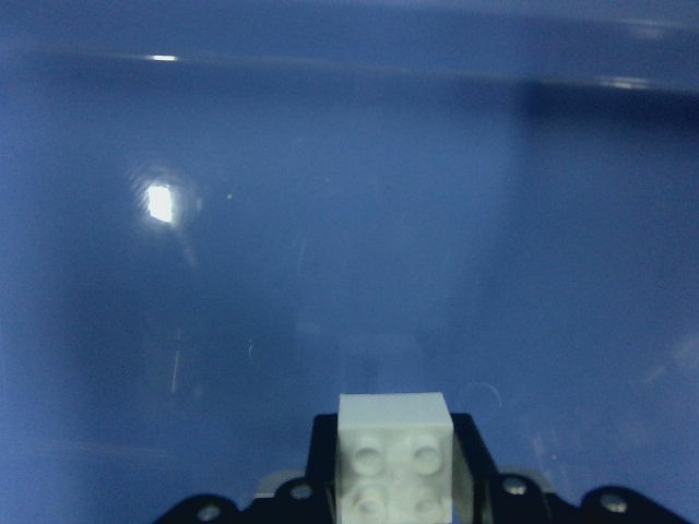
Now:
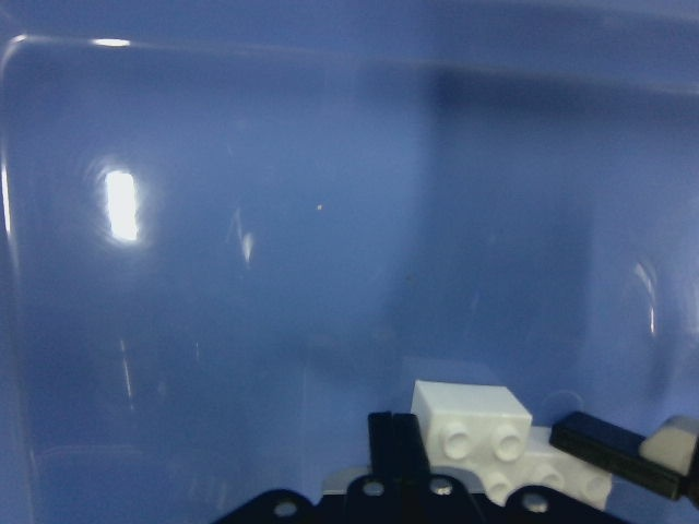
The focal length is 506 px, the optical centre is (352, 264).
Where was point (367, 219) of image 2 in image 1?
[279, 206]
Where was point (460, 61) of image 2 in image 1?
[359, 58]
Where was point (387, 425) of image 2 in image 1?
on the gripper
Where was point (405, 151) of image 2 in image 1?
[313, 142]
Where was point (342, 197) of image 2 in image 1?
[255, 184]
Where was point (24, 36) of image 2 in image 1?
out of view
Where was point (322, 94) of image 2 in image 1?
[234, 90]
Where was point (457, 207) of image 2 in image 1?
[365, 196]
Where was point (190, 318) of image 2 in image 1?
[120, 293]
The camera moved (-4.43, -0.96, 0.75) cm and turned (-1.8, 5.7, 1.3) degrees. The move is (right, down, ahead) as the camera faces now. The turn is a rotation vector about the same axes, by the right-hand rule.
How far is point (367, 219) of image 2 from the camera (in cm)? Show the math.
Match in image 1: (279, 206)
Lens distortion: small
Corrected for the turn = (279, 206) rotated by (1.8, -5.7, -1.3) degrees = (225, 191)
Parallax in x = 225 - 367 = -142 px
Pixels from centre = 225 - 352 = -127 px
Depth = (focal length * move right - pixels from centre * move ahead) / parallax = (506 * (-4.43) - (-127) * 0.75) / (-142) = (-2241.58 - (-95.25)) / (-142) = -2146.33 / (-142) = 15.1 cm
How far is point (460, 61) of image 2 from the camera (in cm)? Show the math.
Match in image 1: (359, 58)
Lens distortion: small
Corrected for the turn = (359, 58) rotated by (1.8, -5.7, -1.3) degrees = (303, 39)
Parallax in x = 303 - 460 = -157 px
Pixels from centre = 303 - 352 = -49 px
Depth = (focal length * move right - pixels from centre * move ahead) / parallax = (506 * (-4.43) - (-49) * 0.75) / (-157) = (-2241.58 - (-36.75)) / (-157) = -2204.83 / (-157) = 14.0 cm
